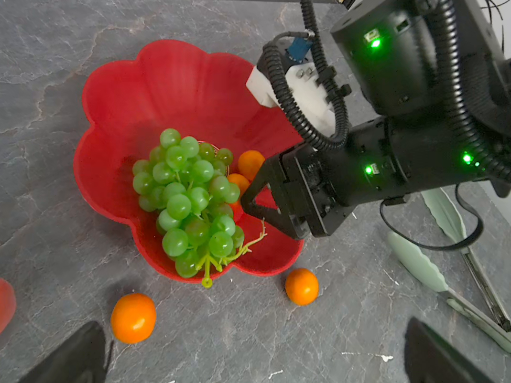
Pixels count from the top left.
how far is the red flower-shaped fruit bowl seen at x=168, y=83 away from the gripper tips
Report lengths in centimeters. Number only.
30.9
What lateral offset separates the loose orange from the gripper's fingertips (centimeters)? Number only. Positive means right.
-8.7
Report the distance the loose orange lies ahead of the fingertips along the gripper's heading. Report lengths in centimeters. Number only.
9.9
